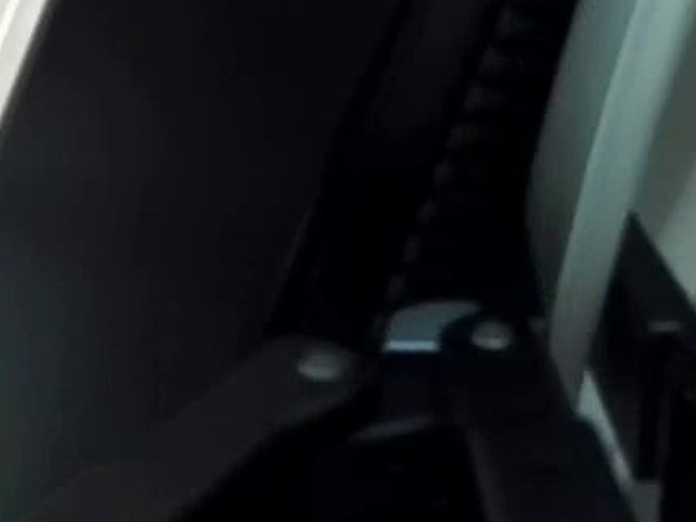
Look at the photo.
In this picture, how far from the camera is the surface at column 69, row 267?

14.8 centimeters

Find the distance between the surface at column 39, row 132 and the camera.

15.0 centimeters

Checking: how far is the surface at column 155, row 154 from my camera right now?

14.4 centimeters

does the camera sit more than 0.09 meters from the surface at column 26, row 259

yep

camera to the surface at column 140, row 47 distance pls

14.4 centimeters

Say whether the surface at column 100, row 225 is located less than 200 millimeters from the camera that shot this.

yep

